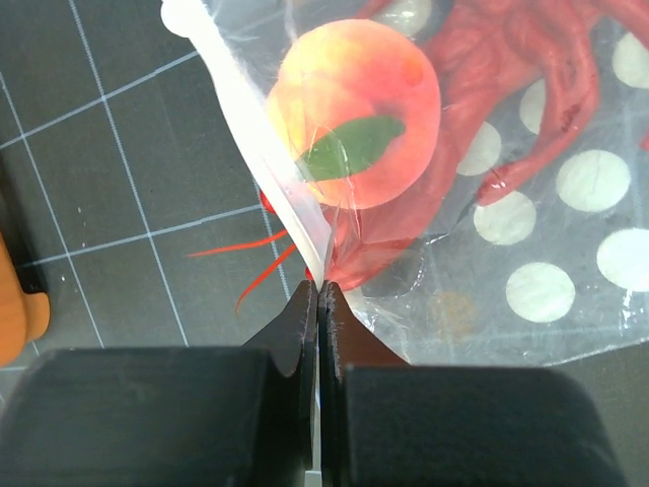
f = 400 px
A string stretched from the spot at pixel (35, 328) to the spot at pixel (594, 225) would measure 45 centimeters.
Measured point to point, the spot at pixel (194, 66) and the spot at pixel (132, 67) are 5 centimeters apart.
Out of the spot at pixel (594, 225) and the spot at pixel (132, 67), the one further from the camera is the spot at pixel (132, 67).
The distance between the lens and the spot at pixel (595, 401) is 23 centimeters.
